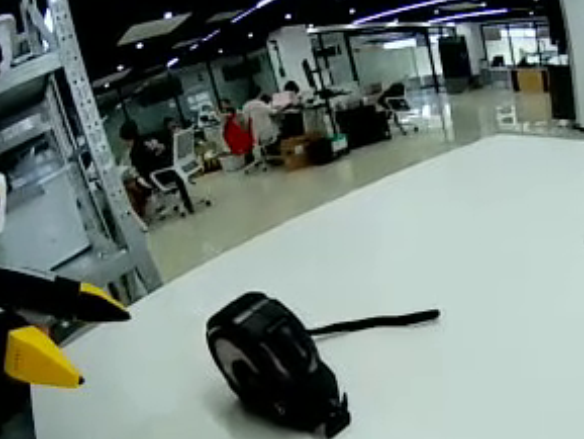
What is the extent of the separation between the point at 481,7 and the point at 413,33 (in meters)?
1.218

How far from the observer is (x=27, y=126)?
174.0cm

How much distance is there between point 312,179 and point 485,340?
4023 mm

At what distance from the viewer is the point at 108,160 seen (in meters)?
0.972

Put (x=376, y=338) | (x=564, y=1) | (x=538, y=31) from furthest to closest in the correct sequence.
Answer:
1. (x=538, y=31)
2. (x=564, y=1)
3. (x=376, y=338)

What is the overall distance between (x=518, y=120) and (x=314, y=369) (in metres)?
5.295

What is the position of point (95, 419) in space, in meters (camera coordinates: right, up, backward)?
(-0.190, -0.175, -0.340)

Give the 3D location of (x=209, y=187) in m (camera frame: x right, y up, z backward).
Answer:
(-1.047, 0.437, -5.401)

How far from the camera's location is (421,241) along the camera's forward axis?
0.511 meters

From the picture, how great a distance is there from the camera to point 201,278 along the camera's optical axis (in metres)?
0.587

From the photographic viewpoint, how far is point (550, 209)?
522mm

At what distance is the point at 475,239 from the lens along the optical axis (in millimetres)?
483

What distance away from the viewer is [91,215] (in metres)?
1.176

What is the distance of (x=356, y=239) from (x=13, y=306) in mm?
420

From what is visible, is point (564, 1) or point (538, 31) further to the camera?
point (538, 31)

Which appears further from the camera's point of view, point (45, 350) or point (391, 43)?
point (391, 43)

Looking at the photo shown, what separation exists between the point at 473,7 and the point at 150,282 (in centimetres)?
665.3

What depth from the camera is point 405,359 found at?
0.311m

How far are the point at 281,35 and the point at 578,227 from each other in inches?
247.21

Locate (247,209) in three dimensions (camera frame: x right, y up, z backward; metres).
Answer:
(-0.397, 0.098, -3.850)

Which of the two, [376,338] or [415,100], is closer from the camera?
[376,338]

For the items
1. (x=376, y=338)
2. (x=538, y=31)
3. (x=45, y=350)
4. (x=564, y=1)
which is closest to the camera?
(x=45, y=350)

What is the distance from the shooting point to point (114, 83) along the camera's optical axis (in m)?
5.902
